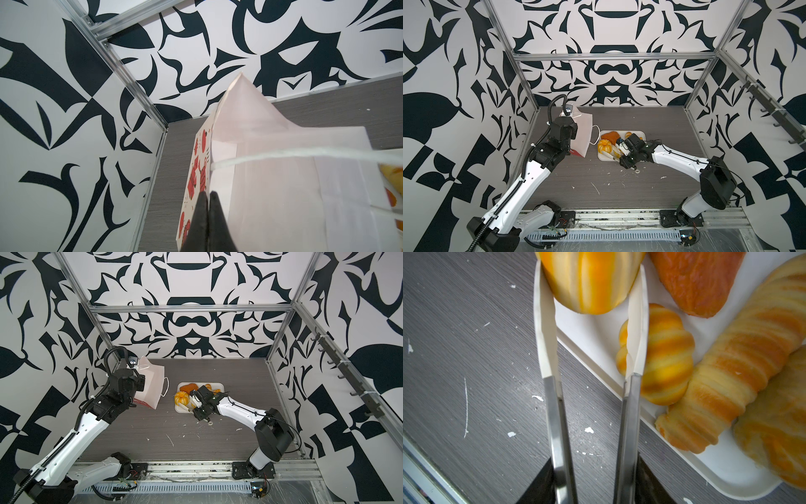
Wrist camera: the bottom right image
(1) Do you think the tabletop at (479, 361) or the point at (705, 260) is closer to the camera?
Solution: The point at (705, 260).
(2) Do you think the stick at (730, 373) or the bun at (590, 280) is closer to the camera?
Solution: The bun.
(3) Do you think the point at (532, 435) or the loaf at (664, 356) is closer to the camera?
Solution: The loaf at (664, 356).
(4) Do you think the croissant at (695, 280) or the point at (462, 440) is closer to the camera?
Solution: The croissant at (695, 280).
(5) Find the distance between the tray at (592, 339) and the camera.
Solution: 16.5 cm.
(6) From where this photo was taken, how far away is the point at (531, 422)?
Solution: 18.3 cm.
